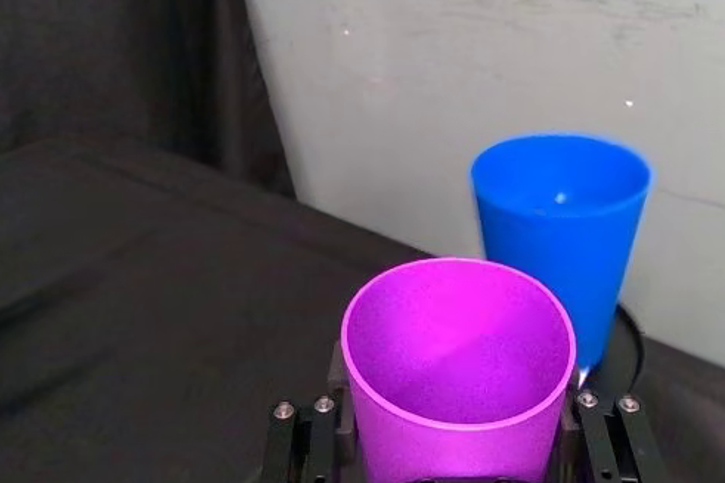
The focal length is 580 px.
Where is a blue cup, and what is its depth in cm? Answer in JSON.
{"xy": [561, 197], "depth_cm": 24.1}
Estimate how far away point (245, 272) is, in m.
0.463
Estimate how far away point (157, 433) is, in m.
0.333
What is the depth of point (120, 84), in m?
0.792
